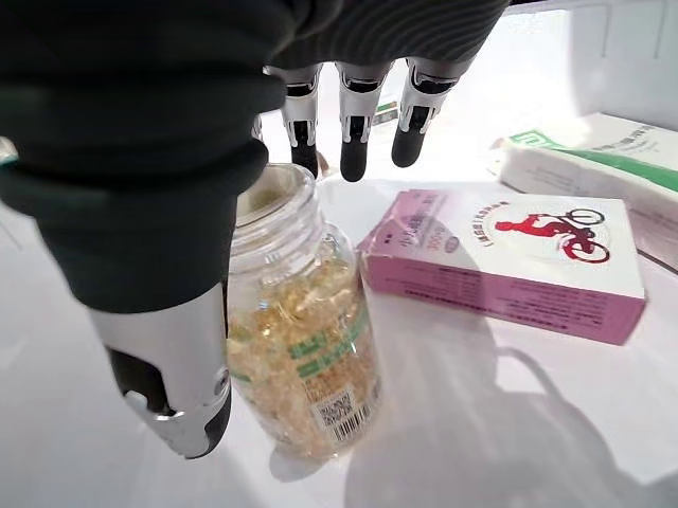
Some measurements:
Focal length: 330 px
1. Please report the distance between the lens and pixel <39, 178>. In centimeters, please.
4.5 cm
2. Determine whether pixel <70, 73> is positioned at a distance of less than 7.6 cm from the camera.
yep
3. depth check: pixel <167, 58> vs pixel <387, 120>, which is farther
pixel <387, 120>
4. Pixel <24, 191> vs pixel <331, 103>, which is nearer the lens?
pixel <24, 191>
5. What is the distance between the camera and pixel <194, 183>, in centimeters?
4.9 cm
